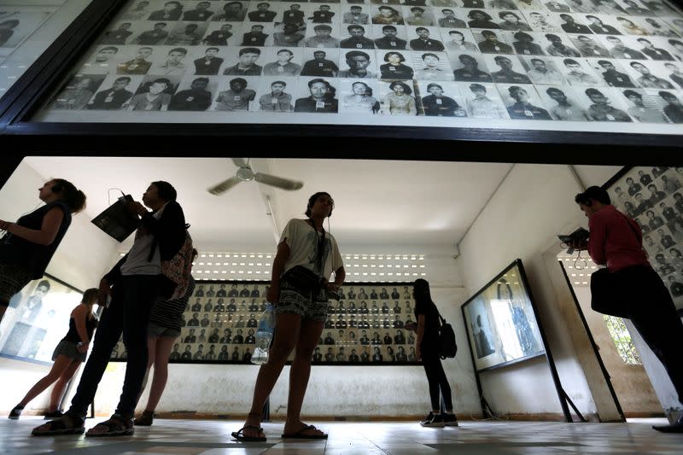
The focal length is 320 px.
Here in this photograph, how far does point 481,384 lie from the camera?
5.47m

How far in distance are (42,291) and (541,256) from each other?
22.1 ft

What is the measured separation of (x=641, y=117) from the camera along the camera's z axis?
1.52 m

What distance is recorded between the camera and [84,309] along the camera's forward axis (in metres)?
3.17

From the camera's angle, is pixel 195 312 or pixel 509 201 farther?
pixel 195 312

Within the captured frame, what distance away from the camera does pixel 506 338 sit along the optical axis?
14.8 ft

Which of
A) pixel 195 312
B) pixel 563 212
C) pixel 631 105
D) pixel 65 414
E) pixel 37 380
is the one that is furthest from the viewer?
pixel 195 312

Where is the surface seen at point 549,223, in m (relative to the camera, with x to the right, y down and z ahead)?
(2.49, -0.05, 3.88)

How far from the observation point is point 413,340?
5699 mm

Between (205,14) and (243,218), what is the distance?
4.27 metres

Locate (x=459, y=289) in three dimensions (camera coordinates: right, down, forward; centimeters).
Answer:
(231, 122, 633)

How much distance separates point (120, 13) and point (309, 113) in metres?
1.50

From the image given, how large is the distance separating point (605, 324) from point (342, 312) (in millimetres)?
4616

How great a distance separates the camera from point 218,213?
5.82 metres

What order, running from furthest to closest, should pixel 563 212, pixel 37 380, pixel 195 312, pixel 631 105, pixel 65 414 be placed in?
pixel 195 312 > pixel 37 380 > pixel 563 212 > pixel 631 105 > pixel 65 414

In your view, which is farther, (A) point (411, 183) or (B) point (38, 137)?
(A) point (411, 183)

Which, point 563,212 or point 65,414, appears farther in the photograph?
point 563,212

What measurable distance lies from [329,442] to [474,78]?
1767mm

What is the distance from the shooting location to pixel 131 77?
1555 millimetres

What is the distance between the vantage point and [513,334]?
4.32 m

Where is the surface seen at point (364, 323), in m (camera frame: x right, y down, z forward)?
(0.40, 1.72, 5.78)

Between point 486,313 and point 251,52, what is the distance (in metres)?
5.00

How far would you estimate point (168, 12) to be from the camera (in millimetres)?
1921
